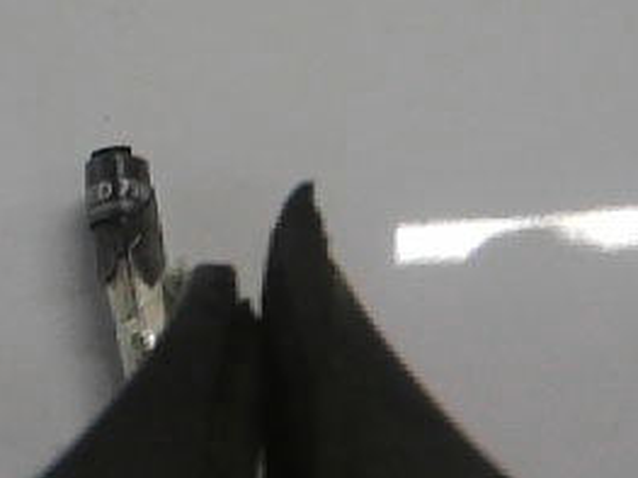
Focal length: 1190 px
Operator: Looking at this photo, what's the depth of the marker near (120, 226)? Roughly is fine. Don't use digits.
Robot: Thirty-five centimetres.
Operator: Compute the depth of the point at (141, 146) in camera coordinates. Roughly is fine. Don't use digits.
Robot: Thirty-nine centimetres.
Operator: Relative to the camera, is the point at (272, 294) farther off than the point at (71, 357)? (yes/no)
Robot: No.
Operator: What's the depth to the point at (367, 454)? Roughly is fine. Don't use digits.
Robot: Nine centimetres.
